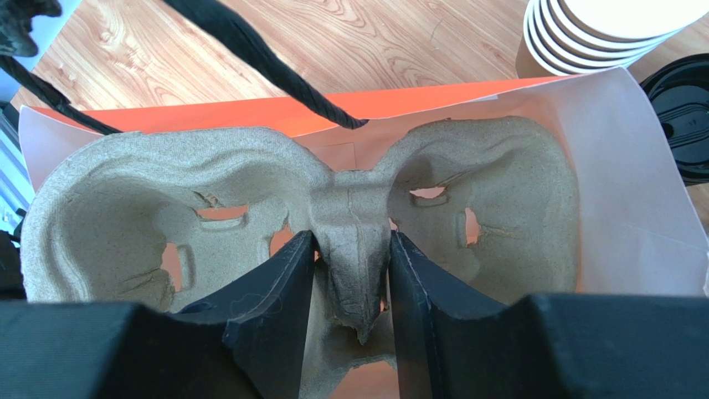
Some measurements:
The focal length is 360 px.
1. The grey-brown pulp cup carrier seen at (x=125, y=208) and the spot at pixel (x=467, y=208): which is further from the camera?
The spot at pixel (x=467, y=208)
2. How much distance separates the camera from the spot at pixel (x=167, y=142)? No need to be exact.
5 inches
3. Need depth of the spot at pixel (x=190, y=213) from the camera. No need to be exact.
6 inches
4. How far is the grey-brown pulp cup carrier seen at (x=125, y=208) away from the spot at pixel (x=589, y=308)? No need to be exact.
6 inches
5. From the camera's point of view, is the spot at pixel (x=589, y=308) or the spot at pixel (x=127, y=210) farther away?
The spot at pixel (x=127, y=210)
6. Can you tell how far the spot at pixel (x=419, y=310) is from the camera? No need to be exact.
3 inches
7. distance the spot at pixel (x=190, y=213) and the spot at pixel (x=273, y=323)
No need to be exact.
3 inches
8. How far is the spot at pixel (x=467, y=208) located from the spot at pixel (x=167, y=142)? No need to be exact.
5 inches
